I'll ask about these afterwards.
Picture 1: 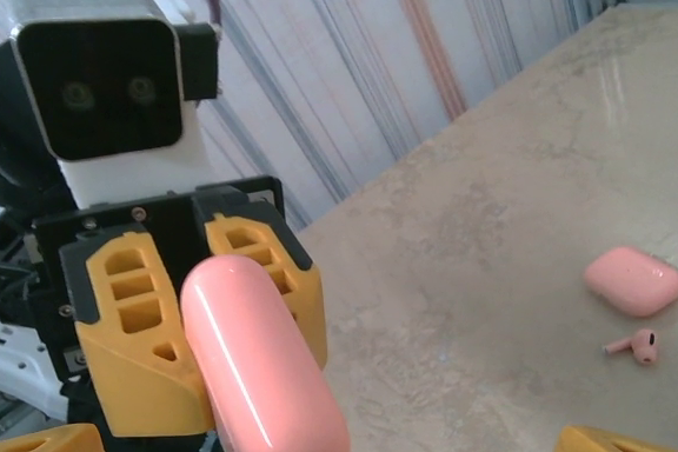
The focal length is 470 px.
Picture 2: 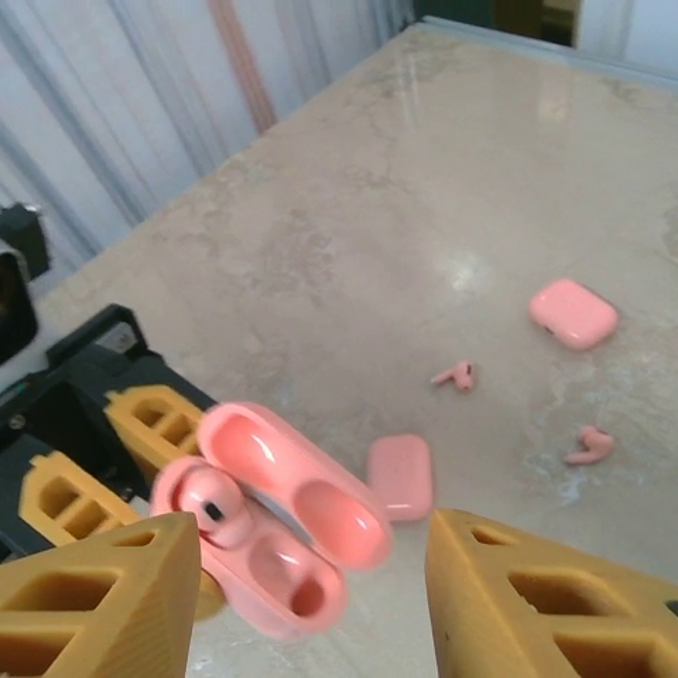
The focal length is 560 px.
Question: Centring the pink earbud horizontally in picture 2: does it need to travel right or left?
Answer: right

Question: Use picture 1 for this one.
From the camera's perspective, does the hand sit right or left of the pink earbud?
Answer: left

